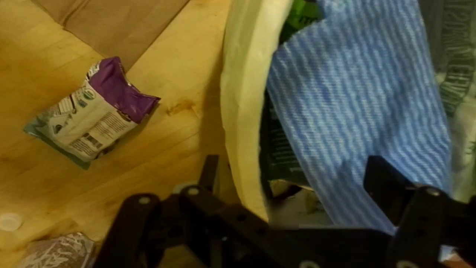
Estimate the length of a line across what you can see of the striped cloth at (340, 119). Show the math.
Physical size ≈ 10.8 cm
Edge pixels: (285, 133), (439, 96)
Size in the image = √((439 − 285)² + (133 − 96)²) = 158 px
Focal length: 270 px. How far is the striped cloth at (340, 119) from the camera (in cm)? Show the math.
Depth = focal length × physical size / size in the image = 270 × 10.8 / 158 = 18.5 cm
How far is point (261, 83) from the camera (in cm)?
16.6
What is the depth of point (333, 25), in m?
0.167
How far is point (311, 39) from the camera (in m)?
0.168
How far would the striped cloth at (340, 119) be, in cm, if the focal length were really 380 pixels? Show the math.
Depth = focal length × physical size / size in the image = 380 × 10.8 / 158 = 26.0 cm
